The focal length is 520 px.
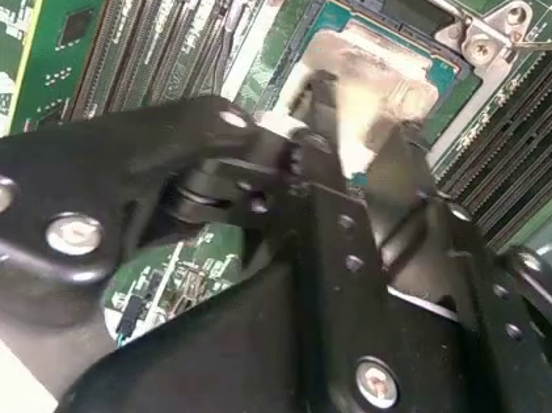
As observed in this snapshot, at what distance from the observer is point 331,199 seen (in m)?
0.09

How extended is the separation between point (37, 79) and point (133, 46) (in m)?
0.03

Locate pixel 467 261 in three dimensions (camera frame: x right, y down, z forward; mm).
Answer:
(37, 11, 99)

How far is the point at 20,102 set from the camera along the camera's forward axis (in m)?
0.14

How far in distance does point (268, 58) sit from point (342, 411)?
11.8 centimetres

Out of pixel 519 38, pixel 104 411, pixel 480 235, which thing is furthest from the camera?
pixel 519 38

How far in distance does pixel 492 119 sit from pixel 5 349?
0.492ft

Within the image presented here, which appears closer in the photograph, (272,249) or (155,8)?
(272,249)

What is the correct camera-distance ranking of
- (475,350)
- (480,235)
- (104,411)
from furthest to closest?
1. (480,235)
2. (475,350)
3. (104,411)

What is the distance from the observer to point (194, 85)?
165 millimetres

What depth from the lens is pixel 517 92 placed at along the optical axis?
15.6cm

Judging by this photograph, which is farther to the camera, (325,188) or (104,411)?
(325,188)

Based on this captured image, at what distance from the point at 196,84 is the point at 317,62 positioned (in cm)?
4.0

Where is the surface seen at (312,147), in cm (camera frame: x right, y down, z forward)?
(0.8, -1.3, 11.3)

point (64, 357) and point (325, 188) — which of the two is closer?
point (64, 357)

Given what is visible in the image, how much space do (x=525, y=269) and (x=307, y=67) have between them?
0.08 metres

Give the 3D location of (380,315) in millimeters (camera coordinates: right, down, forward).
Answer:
(15, 15, 75)

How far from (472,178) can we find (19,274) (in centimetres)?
15.1

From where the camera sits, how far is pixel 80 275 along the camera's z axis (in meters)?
0.07

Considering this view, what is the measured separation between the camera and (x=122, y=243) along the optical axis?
0.236ft

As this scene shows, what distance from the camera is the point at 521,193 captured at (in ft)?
0.59

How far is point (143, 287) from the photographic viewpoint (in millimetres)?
231

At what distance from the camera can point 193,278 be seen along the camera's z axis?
22.4cm
